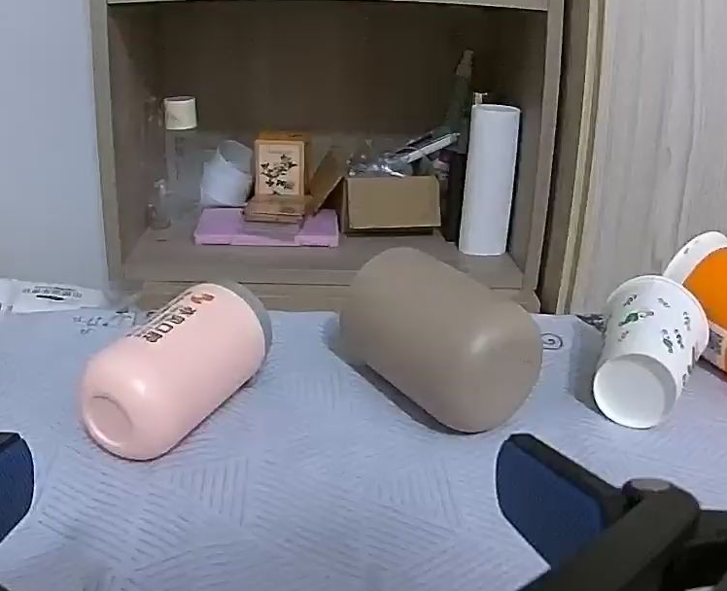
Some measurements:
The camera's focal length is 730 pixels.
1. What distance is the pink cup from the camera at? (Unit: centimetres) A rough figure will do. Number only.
34
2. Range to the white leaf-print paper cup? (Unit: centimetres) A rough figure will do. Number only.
39
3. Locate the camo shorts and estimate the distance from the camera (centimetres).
No camo shorts in this image.
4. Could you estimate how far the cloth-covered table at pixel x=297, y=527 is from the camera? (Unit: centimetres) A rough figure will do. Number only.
32
